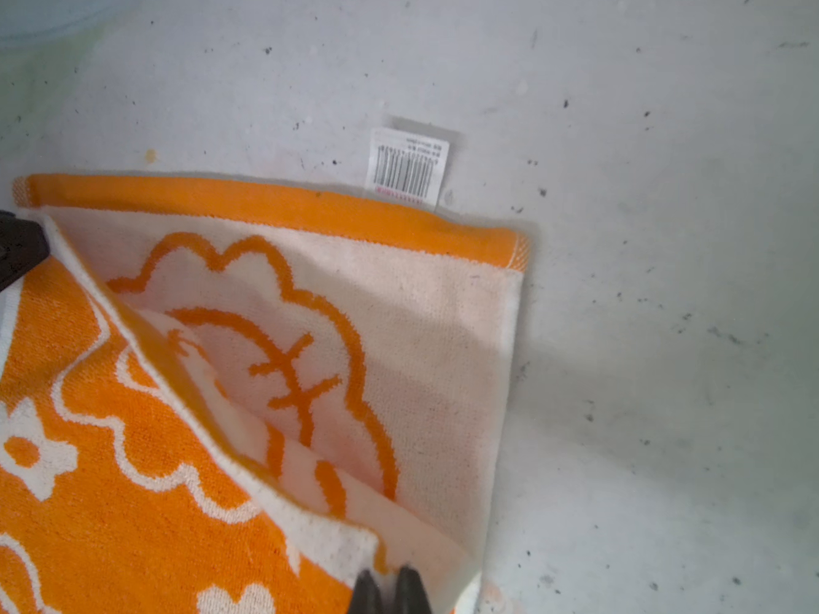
With respect to the towel at <247, 400>, the barcode tag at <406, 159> is positioned to the right in the frame.
Vertical direction in the photo, the barcode tag to the towel at <247, 400>: down.
